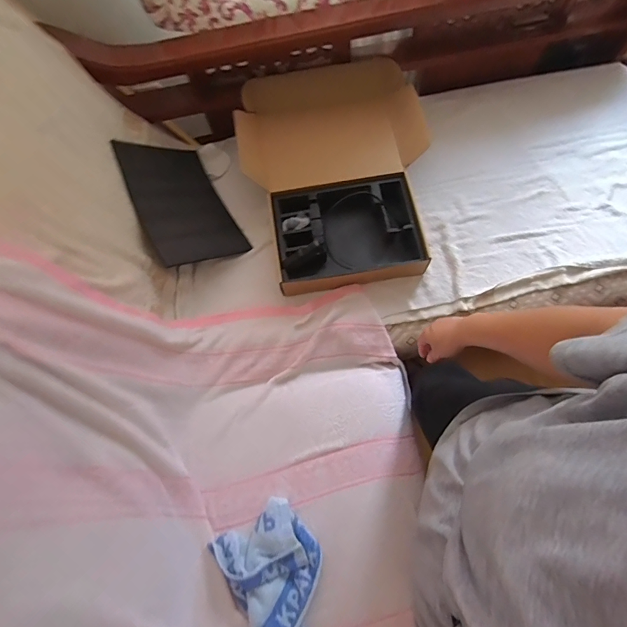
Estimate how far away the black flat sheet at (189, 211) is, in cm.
97.5
